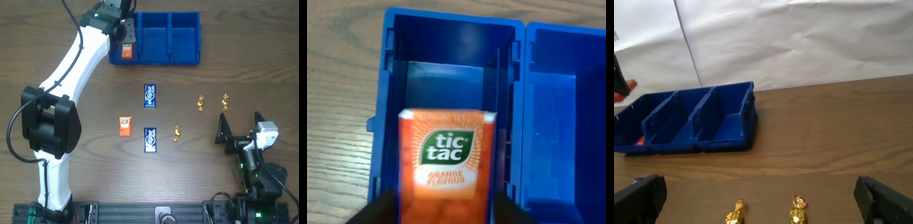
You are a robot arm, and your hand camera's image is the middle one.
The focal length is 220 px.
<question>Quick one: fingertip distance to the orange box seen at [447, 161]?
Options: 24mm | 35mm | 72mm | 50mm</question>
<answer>24mm</answer>
